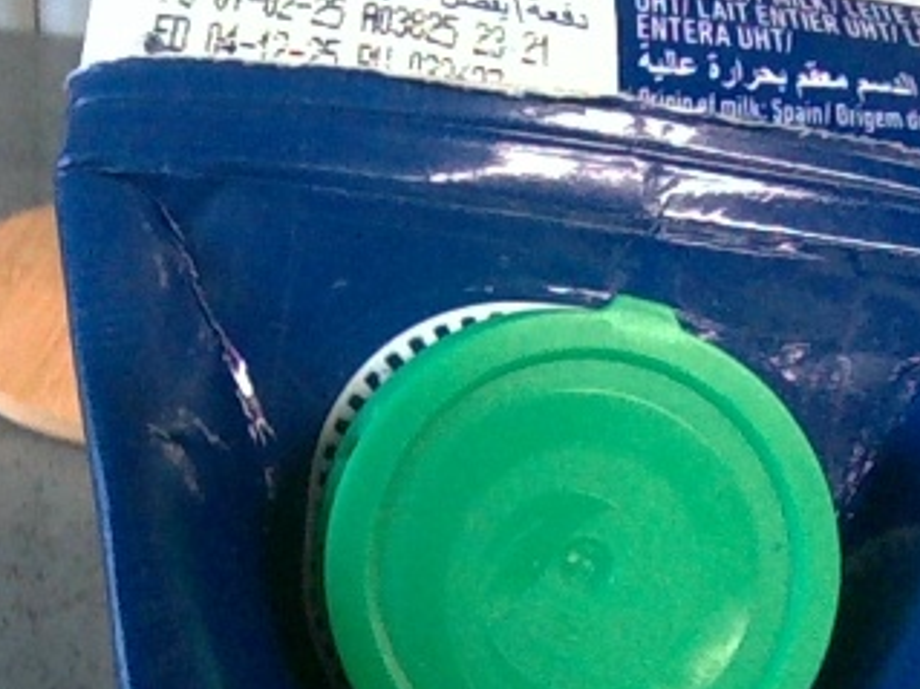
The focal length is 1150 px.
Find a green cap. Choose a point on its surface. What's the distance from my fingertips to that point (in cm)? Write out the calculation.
Where the fingertips would meet: at (447, 651), depth ≈ 10.2 cm
Green cap: at (581, 549), depth ≈ 7.0 cm
Forward = object depth - fingertip depth = 7.0 - 10.2 = -3.2 cm
Right of the fingertips ≈ 0.5 cm
Down from the fingertips ≈ -1.3 cm
Distance = √(forward² + right² + down²) = √((-3.2)² + 0.5² + (-1.3)²) = 3.5 cm
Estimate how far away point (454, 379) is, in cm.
6.9
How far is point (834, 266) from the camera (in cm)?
8.2
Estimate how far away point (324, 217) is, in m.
0.082
